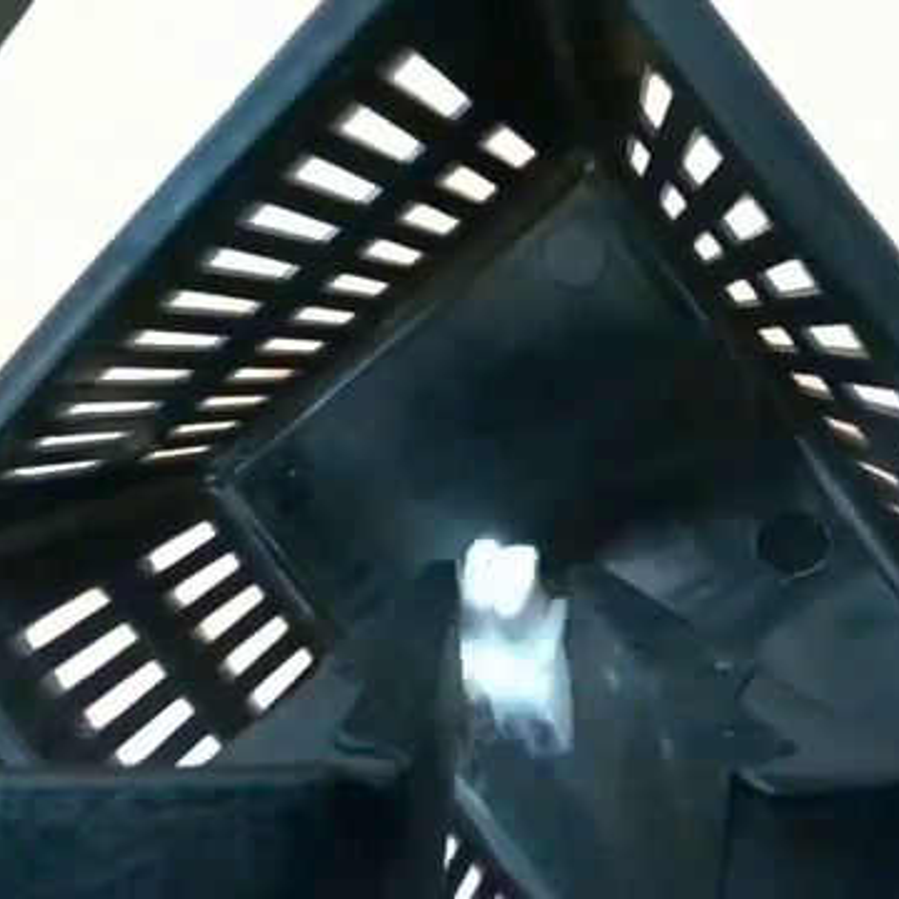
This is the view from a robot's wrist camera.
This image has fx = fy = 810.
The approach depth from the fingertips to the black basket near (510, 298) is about 2.5 cm.
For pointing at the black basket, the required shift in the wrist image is up.
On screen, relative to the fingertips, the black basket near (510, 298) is higher.
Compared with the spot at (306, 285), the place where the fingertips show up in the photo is lower.
